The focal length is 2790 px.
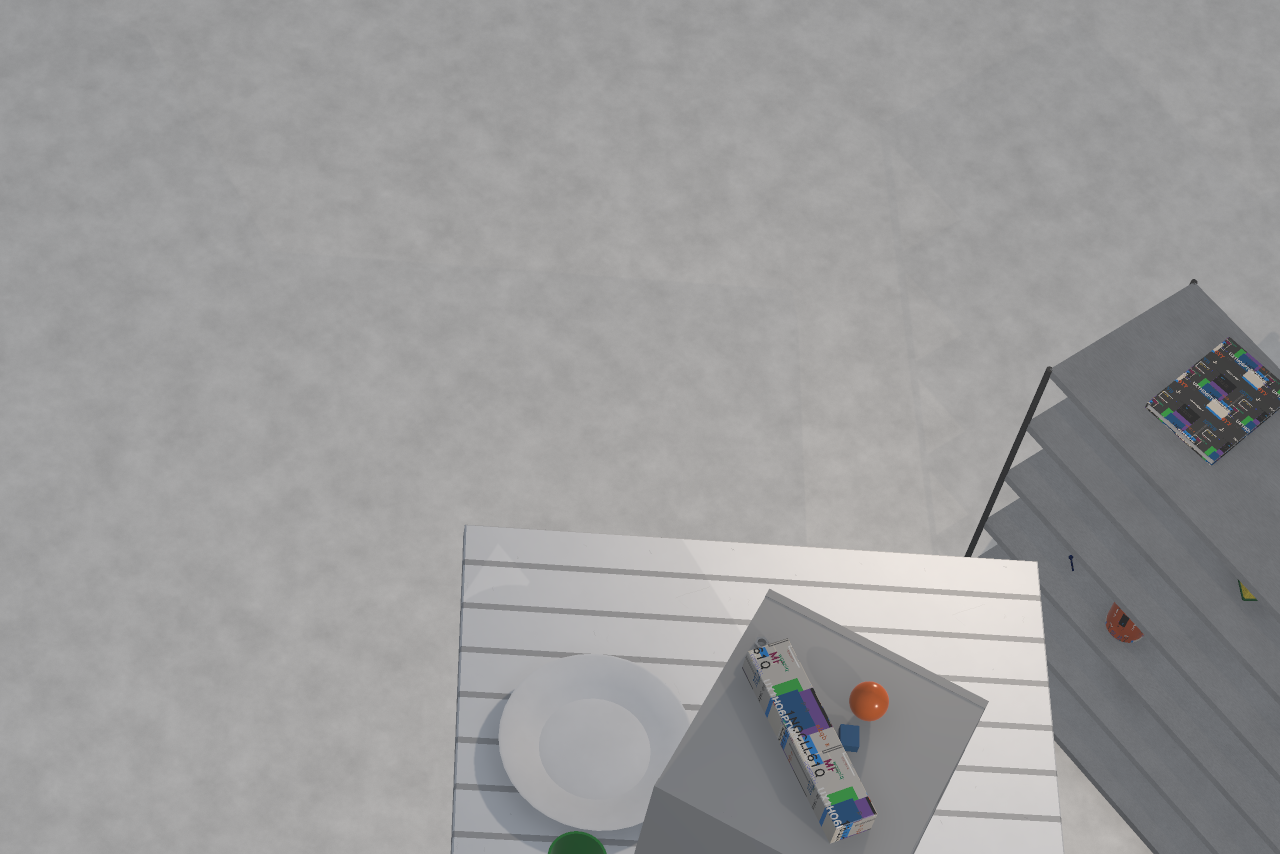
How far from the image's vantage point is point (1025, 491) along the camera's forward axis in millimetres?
3990

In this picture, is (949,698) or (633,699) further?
(633,699)

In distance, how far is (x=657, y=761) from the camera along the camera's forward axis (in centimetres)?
322.7

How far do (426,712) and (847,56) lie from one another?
1517mm

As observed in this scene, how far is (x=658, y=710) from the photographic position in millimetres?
3256

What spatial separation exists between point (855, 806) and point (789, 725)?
10.4cm

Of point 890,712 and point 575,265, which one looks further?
point 575,265

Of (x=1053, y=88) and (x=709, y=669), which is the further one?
(x=1053, y=88)

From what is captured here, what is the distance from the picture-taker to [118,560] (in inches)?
165.77

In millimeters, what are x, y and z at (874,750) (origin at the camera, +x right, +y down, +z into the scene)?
(233, 321, 2771)

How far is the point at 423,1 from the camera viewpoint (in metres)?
4.898

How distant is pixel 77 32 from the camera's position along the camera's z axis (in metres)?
4.761

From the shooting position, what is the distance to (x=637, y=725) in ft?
10.672

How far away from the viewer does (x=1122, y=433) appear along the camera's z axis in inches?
147.28

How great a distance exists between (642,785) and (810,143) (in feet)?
6.166

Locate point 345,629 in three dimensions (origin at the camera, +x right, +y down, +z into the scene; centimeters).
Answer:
(-44.3, 30.4, 419.5)

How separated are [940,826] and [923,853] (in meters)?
0.042
